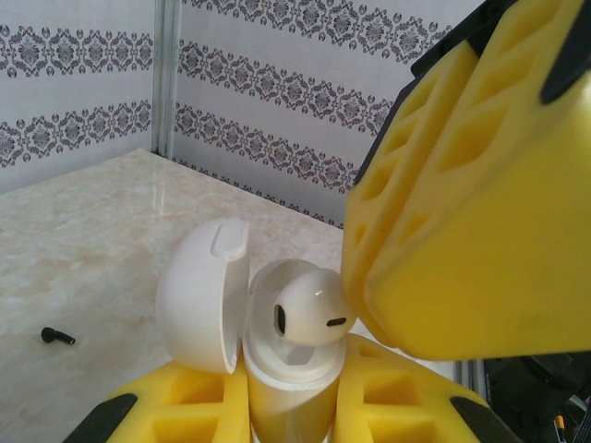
> checking depth order, point (154, 92) or the earbud seen at (305, 309) nearer the camera?
The earbud seen at (305, 309).
> checking depth order, point (258, 155) or point (282, 425) nearer the camera?
Point (282, 425).
> checking depth order, the open case seen at (278, 370) or point (91, 362) nearer the camera?
The open case seen at (278, 370).
